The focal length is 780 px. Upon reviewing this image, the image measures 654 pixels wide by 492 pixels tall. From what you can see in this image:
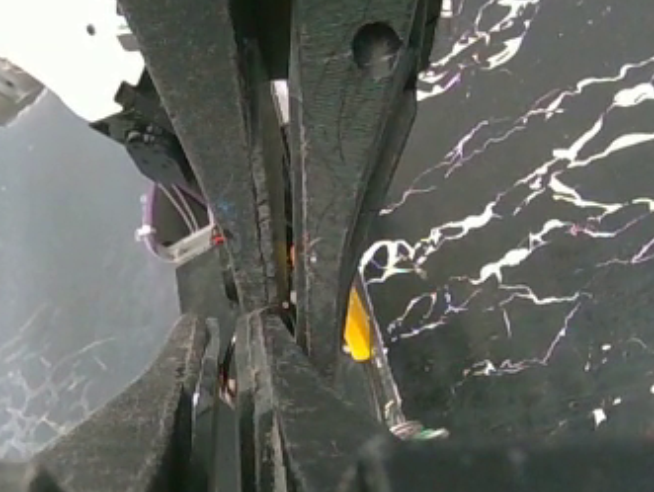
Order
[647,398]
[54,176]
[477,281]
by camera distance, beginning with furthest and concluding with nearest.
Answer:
[54,176]
[477,281]
[647,398]

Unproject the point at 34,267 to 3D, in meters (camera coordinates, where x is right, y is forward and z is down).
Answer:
(-0.262, 0.676, 0.020)

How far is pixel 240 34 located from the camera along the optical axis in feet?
0.42

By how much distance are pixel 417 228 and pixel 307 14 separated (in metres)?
0.37

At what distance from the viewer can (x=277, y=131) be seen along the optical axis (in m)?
0.15

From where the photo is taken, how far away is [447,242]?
0.47m

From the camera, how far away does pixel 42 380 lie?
0.61m

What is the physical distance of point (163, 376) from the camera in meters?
0.11

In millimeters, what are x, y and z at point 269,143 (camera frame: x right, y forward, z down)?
(-11, 145, -19)

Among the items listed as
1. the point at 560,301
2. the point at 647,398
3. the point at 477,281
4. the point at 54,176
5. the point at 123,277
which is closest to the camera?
the point at 647,398

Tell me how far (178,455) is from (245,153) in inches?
2.63

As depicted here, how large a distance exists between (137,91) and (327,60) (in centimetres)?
33.1

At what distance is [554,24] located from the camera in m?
0.49

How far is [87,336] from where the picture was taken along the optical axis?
604mm

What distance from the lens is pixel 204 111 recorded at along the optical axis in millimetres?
133

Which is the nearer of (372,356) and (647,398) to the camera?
(647,398)

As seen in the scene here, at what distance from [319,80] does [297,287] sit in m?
0.04

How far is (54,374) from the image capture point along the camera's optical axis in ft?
1.99

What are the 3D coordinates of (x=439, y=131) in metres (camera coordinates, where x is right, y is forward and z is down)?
(0.071, 0.503, -0.073)

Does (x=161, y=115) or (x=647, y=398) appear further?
(x=161, y=115)

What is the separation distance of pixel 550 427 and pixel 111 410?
1.116ft

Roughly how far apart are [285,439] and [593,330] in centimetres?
34.9

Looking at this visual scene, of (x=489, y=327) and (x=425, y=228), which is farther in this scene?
(x=425, y=228)
